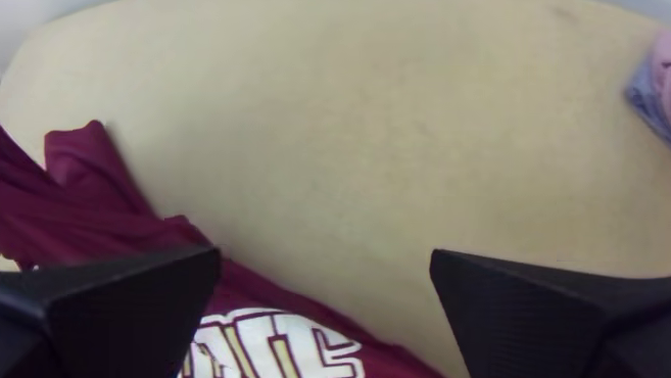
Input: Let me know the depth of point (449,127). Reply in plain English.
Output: I'd say 25.6 centimeters.
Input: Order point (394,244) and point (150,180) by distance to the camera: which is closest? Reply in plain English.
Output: Point (394,244) is the nearer one.
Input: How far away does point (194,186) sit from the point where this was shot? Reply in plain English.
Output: I'd say 27.1 centimeters.
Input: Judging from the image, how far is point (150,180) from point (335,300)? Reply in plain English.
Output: 19.0 centimeters or so.
